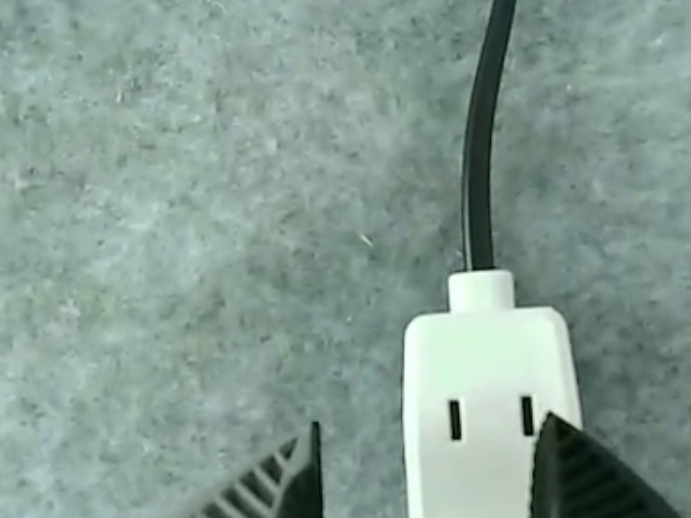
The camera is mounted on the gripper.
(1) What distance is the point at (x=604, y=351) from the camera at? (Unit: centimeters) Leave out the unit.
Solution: 13.7
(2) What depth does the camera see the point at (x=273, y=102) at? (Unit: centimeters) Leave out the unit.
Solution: 14.9
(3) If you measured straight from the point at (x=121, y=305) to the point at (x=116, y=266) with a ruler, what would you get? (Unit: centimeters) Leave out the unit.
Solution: 0.7
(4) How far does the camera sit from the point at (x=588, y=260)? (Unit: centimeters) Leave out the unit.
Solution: 13.8
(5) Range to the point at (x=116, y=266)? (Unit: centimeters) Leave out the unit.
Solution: 15.3
